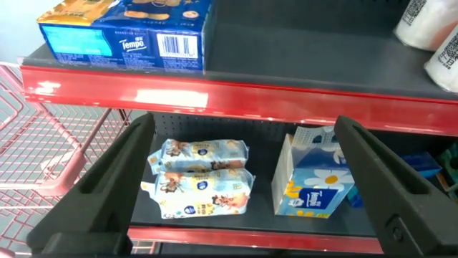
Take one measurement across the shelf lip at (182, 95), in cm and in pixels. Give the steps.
Real size ≈ 47.9 cm
Edge pixels: (24, 82), (449, 117)
Apparent size = √((449 - 24)² + (117 - 82)²) = 426 px
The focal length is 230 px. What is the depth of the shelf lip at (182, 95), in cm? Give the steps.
Distance = focal length · real size / apparent size = 230 · 47.9 / 426 = 25.9 cm
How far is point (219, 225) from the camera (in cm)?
56.4
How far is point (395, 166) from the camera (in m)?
0.091
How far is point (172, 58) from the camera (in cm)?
24.0
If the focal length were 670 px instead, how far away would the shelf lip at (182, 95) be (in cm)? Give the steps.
Distance = focal length · real size / apparent size = 670 · 47.9 / 426 = 75.3 cm
